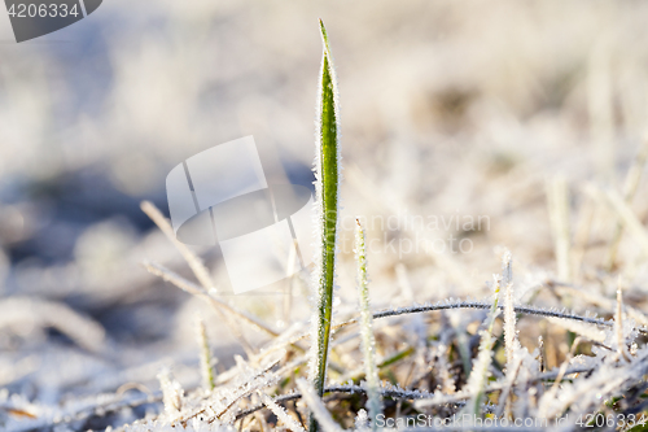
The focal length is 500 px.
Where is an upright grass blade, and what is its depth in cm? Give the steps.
Location: (368, 328)
Edges: (358, 222), (376, 430)
Size in the image = √((376 − 358)² + (430 − 222)²) = 209 px
True size ≈ 3.8 cm
Distance from the camera = focal length × true size ÷ size in the image = 500 × 3.8 ÷ 209 = 9.1 cm
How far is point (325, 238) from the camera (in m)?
0.093
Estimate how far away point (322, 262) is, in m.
0.094
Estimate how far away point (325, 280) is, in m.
0.096
